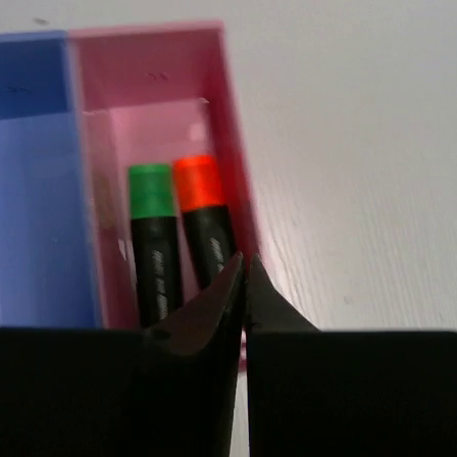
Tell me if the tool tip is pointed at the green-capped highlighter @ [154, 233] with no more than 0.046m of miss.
No
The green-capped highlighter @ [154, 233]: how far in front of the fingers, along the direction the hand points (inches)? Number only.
1.8
